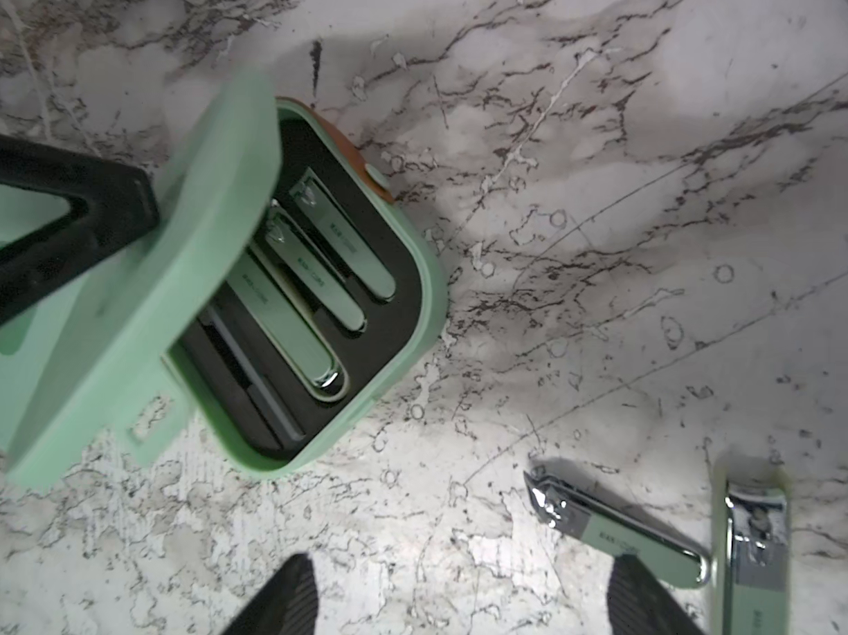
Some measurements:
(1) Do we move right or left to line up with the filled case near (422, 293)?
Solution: Left!
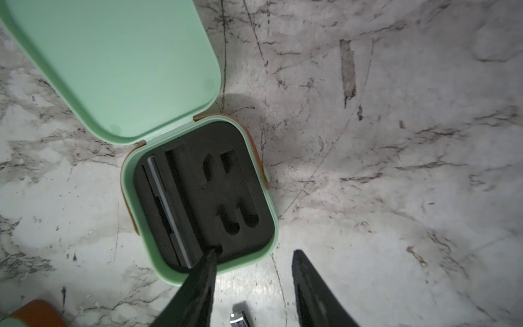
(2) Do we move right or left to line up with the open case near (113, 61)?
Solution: Left!
